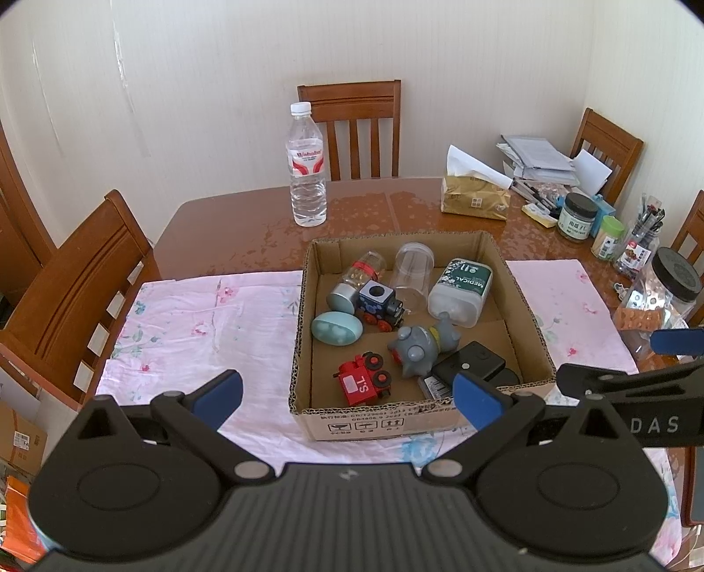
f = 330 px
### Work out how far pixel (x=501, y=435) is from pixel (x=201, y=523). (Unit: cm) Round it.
~7 centimeters

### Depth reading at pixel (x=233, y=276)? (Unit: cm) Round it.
~49 centimeters

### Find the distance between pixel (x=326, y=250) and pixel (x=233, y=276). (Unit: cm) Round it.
~16 centimeters

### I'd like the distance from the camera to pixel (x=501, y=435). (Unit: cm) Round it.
~7 centimeters

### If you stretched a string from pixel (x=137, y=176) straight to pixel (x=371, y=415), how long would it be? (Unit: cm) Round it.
~153 centimeters

